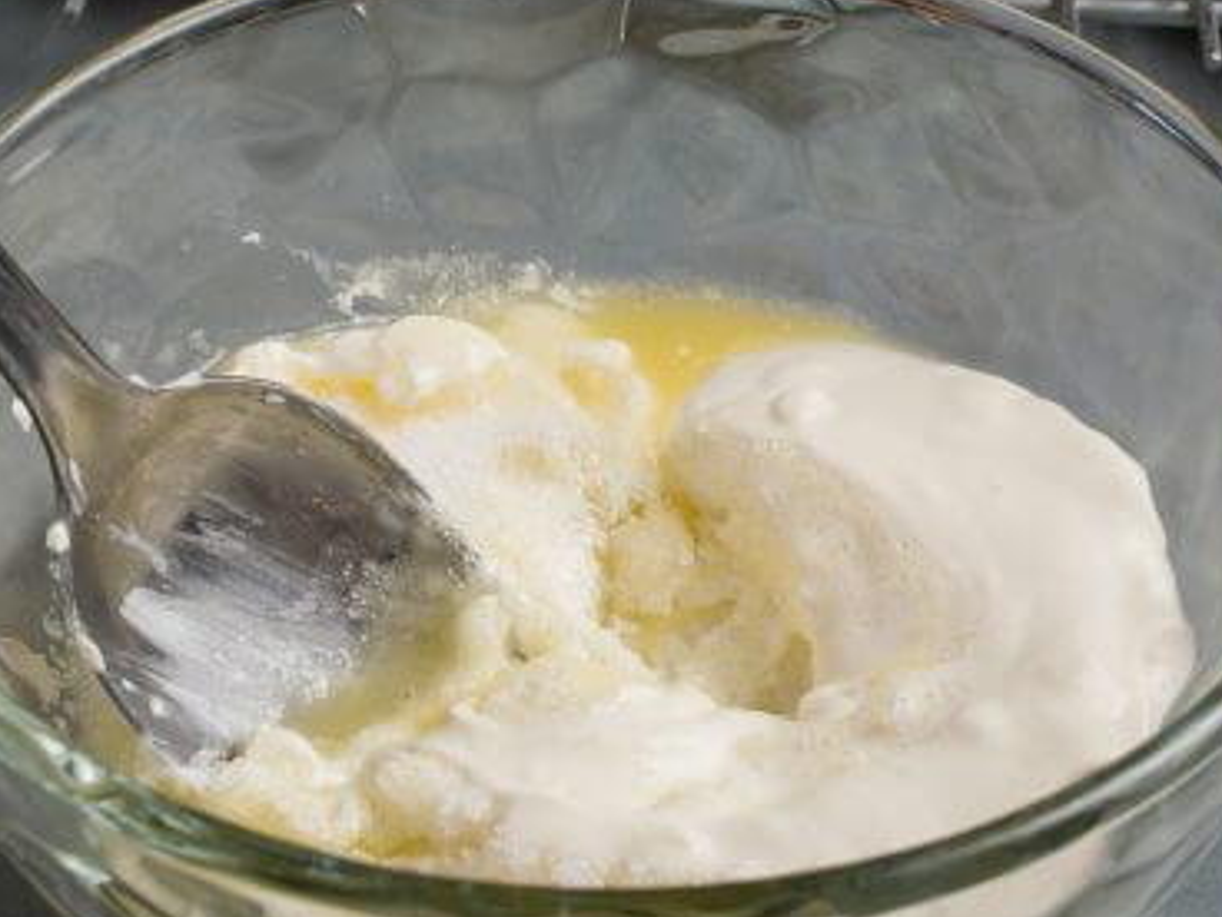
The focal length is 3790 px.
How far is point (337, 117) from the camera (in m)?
0.506
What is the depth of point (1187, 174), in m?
0.463
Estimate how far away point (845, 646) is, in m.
0.434
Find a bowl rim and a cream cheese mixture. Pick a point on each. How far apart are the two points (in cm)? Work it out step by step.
Bowl rim: pixel (625, 902), depth ≈ 36.6 cm
Cream cheese mixture: pixel (722, 599), depth ≈ 45.1 cm
Offset across the image ≈ 2.7 cm
Depth offset = 45.1 - 36.6 = 8.5 cm
Straight-line distance = sqrt(offset across the image^2 + depth offset^2) = sqrt(2.7^2 + 8.5^2) = 8.9 cm
